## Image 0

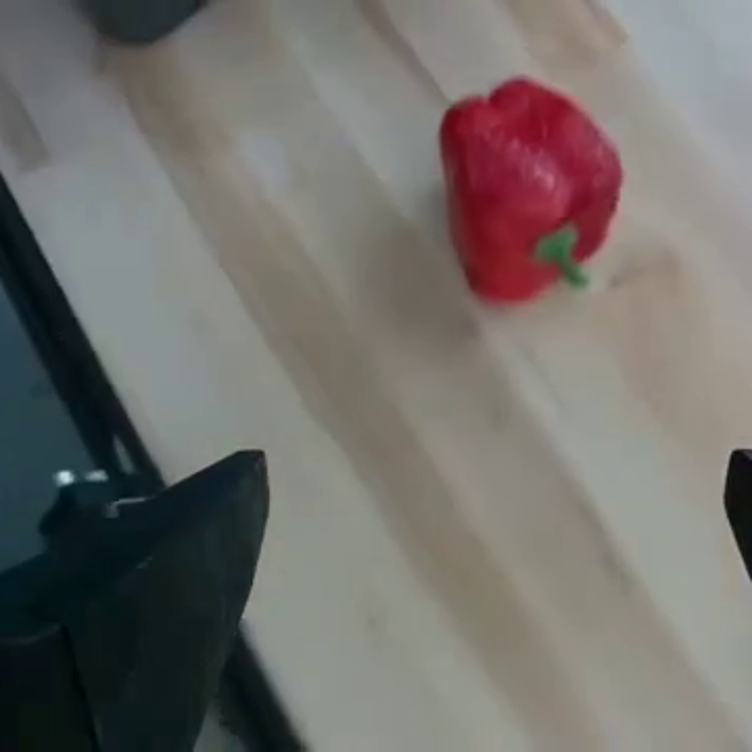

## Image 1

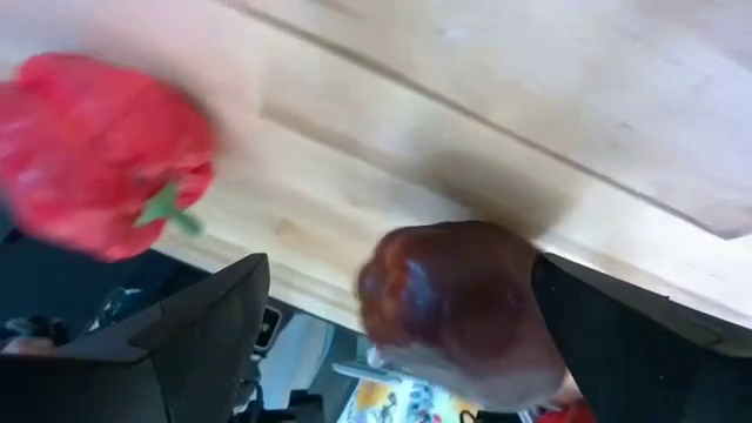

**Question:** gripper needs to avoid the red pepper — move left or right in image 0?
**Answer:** Left.

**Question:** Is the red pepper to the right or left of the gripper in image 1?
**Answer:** Left.

